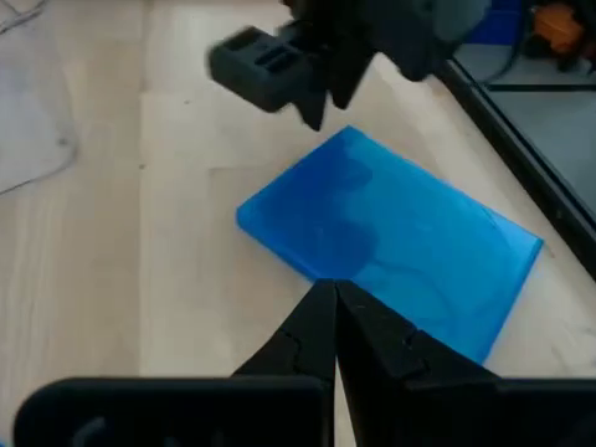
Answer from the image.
**Estimate depth: point (133, 335). [cm] Digits only.**
21.6

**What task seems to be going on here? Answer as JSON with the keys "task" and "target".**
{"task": "moving a gripper near an object, perhaps to pick it up", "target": "flat blue case"}

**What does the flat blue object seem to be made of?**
Translucent plastic

**What is the depth value of point (262, 168)? [cm] Digits only.**
31.2

**From the camera's viewpoint, is point (124, 296) closer in than the bright blue jewel case at pixel (394, 242)?**
yes

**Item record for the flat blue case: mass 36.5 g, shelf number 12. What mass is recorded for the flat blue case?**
36.5 g

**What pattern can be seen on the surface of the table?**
It has a pale grain with faint seams between the boards.

